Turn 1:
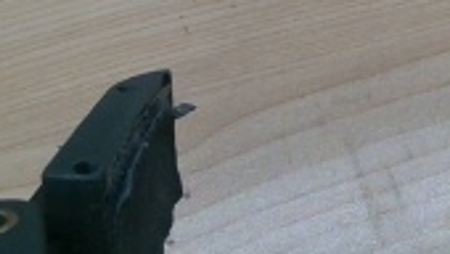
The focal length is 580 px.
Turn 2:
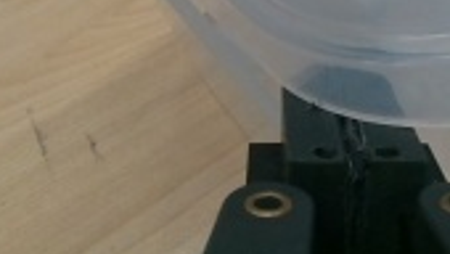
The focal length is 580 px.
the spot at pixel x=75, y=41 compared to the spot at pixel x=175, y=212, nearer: the spot at pixel x=175, y=212
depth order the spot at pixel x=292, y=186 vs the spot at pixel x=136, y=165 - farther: the spot at pixel x=136, y=165
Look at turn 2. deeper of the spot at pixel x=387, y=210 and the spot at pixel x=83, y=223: the spot at pixel x=83, y=223
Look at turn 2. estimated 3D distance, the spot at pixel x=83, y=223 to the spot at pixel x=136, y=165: 32 millimetres
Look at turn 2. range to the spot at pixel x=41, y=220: 252 millimetres
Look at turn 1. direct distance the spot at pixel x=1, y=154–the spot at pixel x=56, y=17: 54 millimetres
